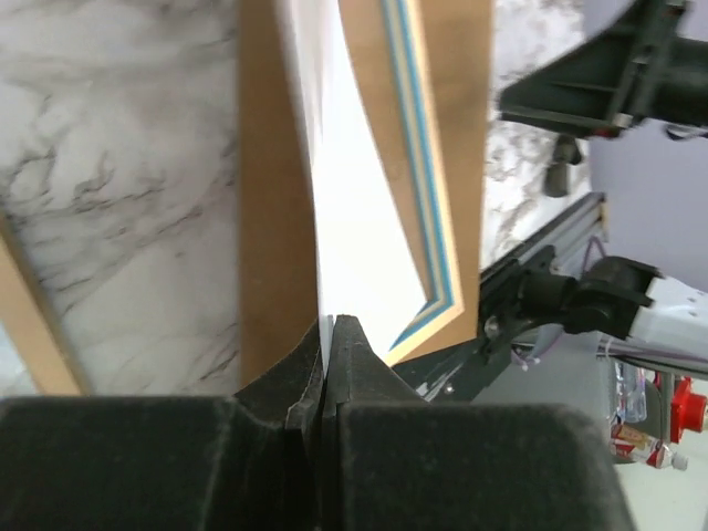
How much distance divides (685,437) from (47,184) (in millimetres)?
1778

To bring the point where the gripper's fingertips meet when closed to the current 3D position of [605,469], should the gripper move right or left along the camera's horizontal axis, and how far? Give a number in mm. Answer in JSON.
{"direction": "right", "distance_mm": 24}

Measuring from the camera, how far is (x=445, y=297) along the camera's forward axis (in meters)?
0.433

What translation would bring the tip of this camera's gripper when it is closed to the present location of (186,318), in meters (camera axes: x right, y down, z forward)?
(-0.102, 0.011, 0.127)

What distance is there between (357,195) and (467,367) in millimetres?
263

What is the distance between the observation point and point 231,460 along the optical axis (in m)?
0.037

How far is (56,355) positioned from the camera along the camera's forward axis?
227mm

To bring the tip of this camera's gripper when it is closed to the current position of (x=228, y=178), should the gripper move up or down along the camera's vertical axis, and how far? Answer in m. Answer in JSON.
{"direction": "up", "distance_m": 0.079}

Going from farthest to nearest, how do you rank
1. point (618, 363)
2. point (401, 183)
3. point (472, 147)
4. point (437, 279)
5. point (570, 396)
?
point (618, 363) > point (570, 396) > point (472, 147) > point (437, 279) > point (401, 183)

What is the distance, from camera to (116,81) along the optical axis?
23.5 cm

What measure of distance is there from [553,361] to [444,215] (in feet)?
1.308

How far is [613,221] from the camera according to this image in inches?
29.51

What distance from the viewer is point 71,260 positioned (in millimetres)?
229

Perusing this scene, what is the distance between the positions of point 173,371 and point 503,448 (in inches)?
10.93

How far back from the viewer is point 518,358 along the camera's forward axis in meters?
0.588

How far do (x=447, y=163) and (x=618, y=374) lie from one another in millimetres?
743

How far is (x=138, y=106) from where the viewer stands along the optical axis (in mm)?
243

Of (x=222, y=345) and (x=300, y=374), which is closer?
(x=300, y=374)

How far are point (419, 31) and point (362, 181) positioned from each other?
0.137 metres

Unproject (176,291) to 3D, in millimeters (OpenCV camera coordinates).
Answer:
(-113, 13, 269)

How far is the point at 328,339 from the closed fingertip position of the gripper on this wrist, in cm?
3.3

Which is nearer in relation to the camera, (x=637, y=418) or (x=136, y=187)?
(x=136, y=187)

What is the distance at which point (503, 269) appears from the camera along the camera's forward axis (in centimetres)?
54.3

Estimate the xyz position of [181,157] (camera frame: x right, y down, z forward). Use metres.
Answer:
(-0.107, -0.069, 0.263)

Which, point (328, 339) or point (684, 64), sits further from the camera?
point (684, 64)

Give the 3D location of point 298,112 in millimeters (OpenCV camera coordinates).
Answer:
(-42, -113, 309)

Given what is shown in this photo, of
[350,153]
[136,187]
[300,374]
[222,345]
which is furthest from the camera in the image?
[350,153]
